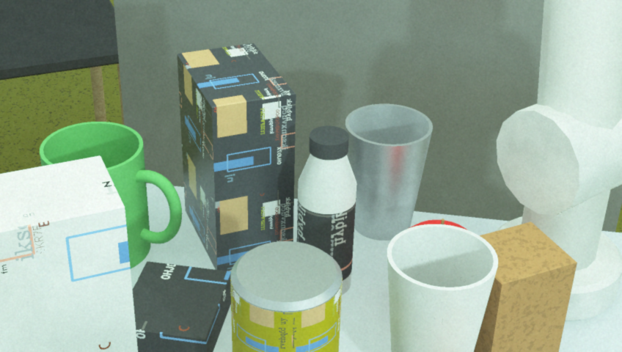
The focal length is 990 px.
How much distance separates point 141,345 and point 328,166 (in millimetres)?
191

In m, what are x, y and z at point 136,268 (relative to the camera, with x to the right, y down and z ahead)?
(-0.147, 0.077, 0.831)

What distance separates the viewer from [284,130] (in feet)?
2.553

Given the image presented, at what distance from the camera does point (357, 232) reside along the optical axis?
88.3 cm

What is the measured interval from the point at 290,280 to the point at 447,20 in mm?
466

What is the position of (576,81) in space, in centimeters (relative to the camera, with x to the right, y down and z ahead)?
(18.9, -6.7, 70.3)

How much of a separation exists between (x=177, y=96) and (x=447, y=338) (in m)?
0.553

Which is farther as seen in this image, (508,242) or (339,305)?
(508,242)

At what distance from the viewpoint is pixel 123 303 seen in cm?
58.6

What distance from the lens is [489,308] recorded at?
0.699 m

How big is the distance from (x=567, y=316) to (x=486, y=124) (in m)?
0.341

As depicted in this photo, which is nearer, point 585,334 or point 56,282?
point 56,282

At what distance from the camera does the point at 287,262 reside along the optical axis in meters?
0.660

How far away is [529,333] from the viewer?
0.718m

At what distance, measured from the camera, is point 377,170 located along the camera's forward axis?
0.826 metres

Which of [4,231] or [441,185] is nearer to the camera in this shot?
[4,231]

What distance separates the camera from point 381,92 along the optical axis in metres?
1.074
